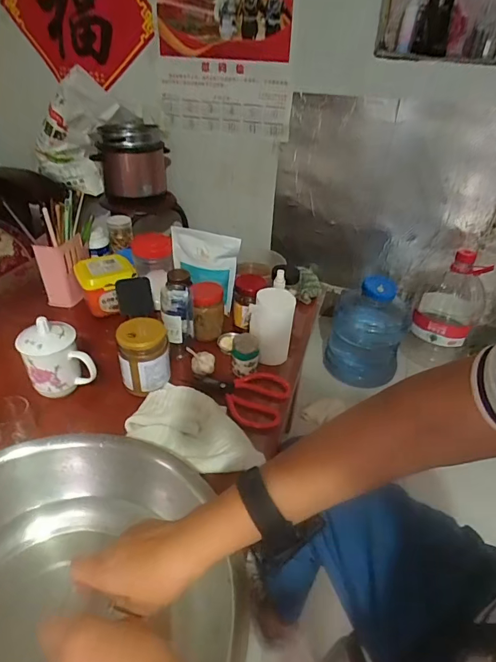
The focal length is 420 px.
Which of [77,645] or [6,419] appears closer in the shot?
[77,645]

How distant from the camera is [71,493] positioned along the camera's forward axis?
1.711ft

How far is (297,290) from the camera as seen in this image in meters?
0.97

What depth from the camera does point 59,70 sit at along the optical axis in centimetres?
149.4

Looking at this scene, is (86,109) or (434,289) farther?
(434,289)

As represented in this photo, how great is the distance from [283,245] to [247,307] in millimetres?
876

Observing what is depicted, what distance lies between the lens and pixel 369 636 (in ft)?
1.44

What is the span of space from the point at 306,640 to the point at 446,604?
44.9 centimetres

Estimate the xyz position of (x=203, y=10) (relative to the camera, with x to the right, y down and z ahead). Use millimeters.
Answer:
(-128, -916, 1201)

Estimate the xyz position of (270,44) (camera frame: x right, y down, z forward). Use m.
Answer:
(0.070, -0.888, 1.300)

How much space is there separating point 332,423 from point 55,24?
1.65 m

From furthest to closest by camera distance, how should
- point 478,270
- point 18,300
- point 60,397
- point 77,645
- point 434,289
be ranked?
point 434,289 > point 478,270 > point 18,300 > point 60,397 > point 77,645

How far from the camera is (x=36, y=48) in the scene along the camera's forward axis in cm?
148.1

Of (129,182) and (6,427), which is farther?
(129,182)

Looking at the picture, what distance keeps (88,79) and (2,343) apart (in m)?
0.89

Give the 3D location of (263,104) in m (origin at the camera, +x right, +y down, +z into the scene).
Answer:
(0.054, -0.801, 1.484)

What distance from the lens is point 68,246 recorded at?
85.8cm

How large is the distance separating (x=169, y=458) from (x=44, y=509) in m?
0.17

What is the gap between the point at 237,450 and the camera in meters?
0.62

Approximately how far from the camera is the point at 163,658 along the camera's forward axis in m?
0.30

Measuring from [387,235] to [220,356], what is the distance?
1.03 m

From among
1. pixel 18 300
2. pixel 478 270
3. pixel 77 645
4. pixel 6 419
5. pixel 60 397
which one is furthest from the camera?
pixel 478 270

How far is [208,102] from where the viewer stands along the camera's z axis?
1.46m
